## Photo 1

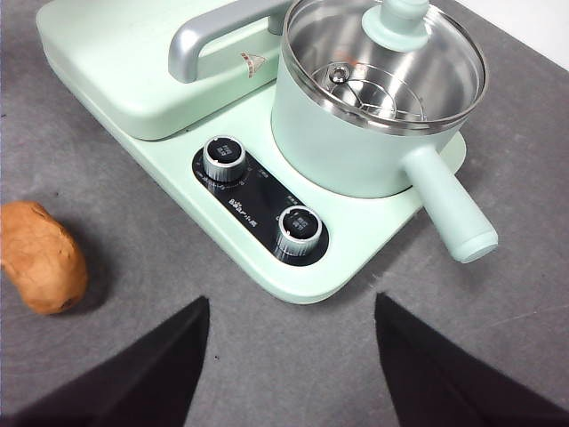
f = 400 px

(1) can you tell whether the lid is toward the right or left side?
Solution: Right.
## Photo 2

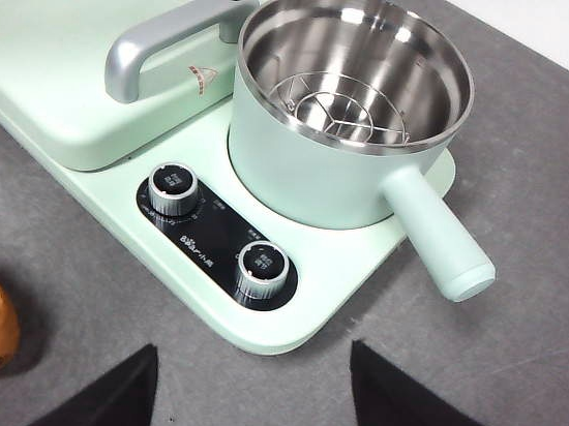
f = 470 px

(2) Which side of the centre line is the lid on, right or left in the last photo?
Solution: Left.
